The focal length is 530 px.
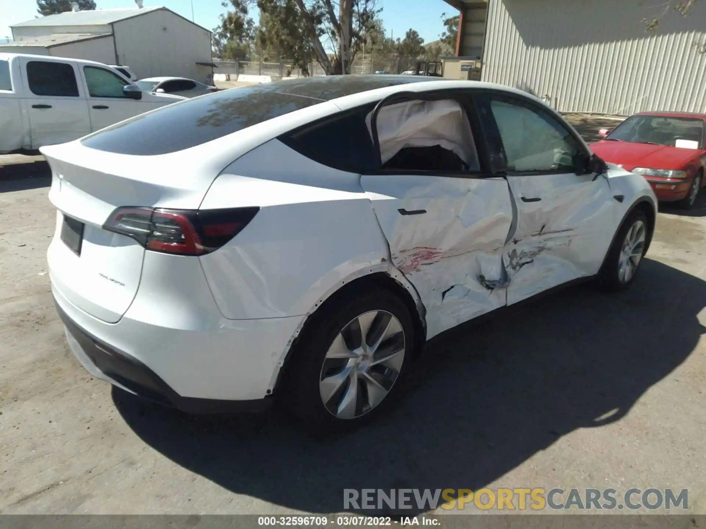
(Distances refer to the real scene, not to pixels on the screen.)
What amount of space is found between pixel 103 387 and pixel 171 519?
46.0 inches

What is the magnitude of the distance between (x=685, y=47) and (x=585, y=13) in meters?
3.33

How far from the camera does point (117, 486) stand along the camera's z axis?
2365 mm

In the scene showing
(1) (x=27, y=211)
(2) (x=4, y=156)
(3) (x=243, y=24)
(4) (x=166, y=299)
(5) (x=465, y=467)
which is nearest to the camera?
(4) (x=166, y=299)

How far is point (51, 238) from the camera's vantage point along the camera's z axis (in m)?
5.62

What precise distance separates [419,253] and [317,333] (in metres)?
0.75

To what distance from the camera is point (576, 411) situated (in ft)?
9.98

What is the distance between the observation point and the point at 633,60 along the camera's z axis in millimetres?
16828

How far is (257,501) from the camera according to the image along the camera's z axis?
232 cm

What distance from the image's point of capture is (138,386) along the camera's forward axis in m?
2.31

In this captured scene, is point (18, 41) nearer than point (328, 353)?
No

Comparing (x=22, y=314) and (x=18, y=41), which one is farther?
(x=18, y=41)

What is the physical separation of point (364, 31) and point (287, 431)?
2515 cm

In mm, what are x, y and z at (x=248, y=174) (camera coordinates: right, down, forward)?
(-454, -391, 2295)

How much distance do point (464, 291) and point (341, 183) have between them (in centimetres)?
113

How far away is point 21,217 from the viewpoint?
252 inches

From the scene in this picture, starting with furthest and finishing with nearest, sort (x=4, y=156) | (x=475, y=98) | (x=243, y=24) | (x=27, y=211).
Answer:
1. (x=243, y=24)
2. (x=4, y=156)
3. (x=27, y=211)
4. (x=475, y=98)

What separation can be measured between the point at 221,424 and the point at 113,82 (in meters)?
9.08

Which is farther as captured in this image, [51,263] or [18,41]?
[18,41]

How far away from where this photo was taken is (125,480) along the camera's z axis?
2.40 metres

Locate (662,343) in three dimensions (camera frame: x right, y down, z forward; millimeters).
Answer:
(2285, 586, 3898)

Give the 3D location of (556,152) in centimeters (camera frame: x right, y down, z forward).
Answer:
(150, -82, 388)

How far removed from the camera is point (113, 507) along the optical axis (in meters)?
2.26
